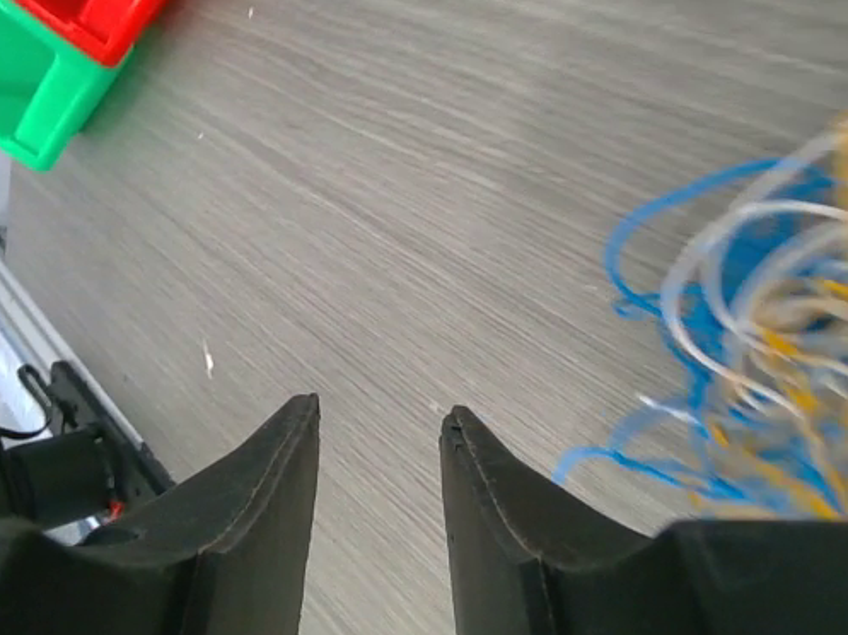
**If the red plastic bin at (82, 5) is the target, which direction of camera turn would correct the aim, left or right?**
left

**To set a cup down as far from the red plastic bin at (82, 5) as possible, which side of the image should it go on, right or left?**
right

